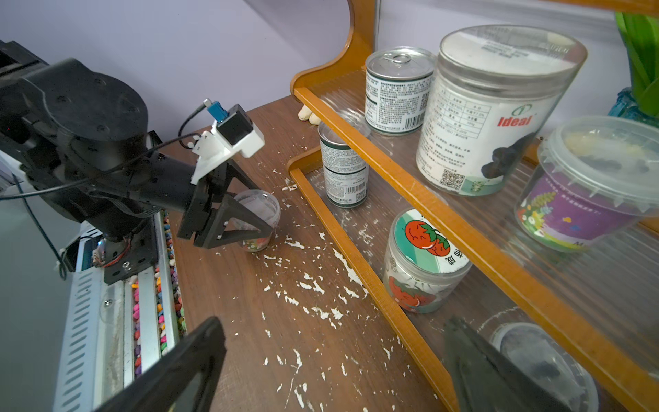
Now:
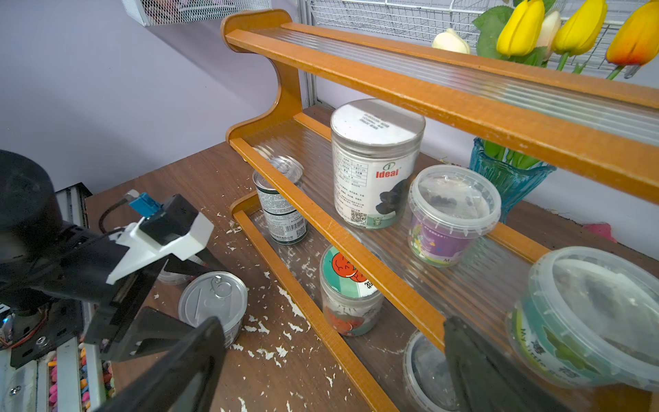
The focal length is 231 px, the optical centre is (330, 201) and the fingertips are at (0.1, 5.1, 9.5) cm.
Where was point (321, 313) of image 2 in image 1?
[381, 283]
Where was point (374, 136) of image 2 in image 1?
[509, 66]
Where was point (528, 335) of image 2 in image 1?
out of view
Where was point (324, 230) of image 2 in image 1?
[407, 190]
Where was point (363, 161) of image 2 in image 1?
[485, 101]
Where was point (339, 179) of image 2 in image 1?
[436, 128]
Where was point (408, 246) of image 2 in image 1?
[514, 222]
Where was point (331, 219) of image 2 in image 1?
[414, 180]
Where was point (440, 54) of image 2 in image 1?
out of view
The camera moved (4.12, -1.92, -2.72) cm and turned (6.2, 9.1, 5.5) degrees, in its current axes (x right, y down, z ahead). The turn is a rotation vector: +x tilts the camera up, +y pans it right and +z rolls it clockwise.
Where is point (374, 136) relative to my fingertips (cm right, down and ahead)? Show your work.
Same point in image 1: (509, 66)
Lens distortion: small
With the camera's turn undone = (509, 66) rotated by (-6.2, -9.1, -5.5) degrees = (439, 96)
Disparity in x = 439 - 374 = 65 px
Pixels from centre = 439 - 330 = 109 px
Depth = (focal length * move right - pixels from centre * move ahead) / disparity = (231 * 4.12 - 109 * (-2.72)) / 65 = (951.72 - (-296.48)) / 65 = 1248.2 / 65 = 19.2 cm
Right of the camera: about 3.6 cm
Down from the camera: about -5.0 cm
Offset = (right, down, depth) - fingertips = (3.6, -5.0, 19.2) - (0.1, 5.1, 9.5) = (3.5, -10.1, 9.7) cm
Between the fingers? no
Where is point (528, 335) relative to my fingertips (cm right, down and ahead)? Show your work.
Same point in image 1: out of view, so can't triangulate
Depth: about 15.6 cm
Right of the camera: about 13.4 cm
Down from the camera: about 8.5 cm
Offset = (right, down, depth) - fingertips = (13.4, 8.5, 15.6) - (0.1, 5.1, 9.5) = (13.3, 3.4, 6.1) cm
Between the fingers? no
